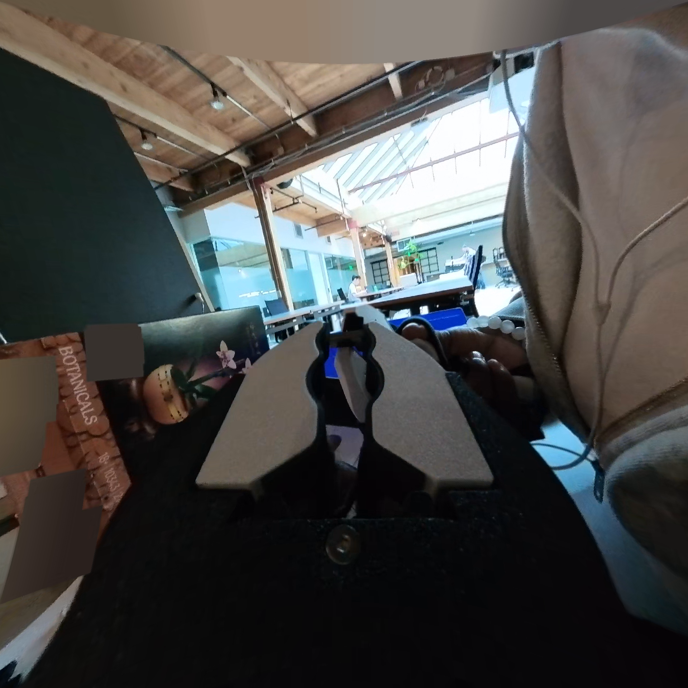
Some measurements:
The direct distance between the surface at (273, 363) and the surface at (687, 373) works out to 14.4 cm.
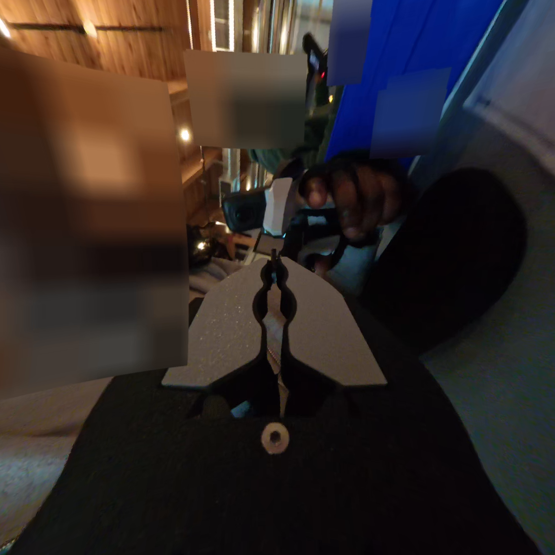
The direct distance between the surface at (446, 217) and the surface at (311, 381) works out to 16.8 cm.
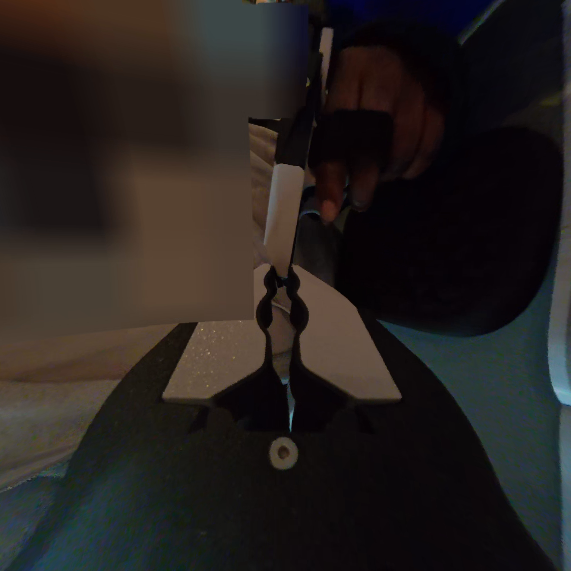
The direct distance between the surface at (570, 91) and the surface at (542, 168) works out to 4.0 cm.
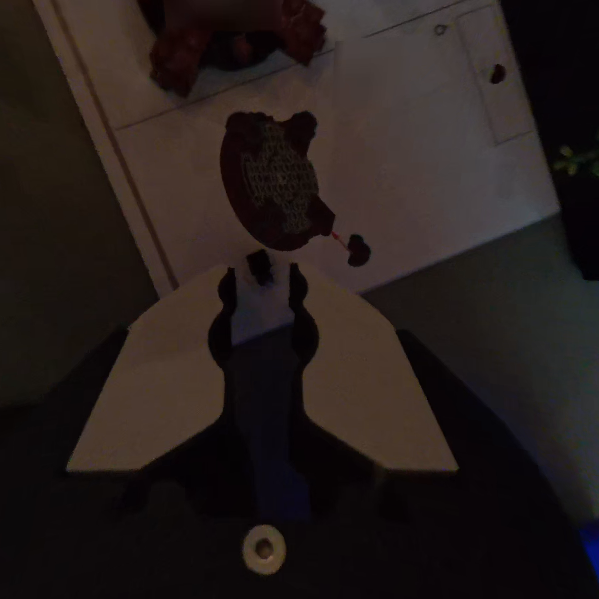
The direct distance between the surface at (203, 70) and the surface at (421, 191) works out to 10.2 cm.
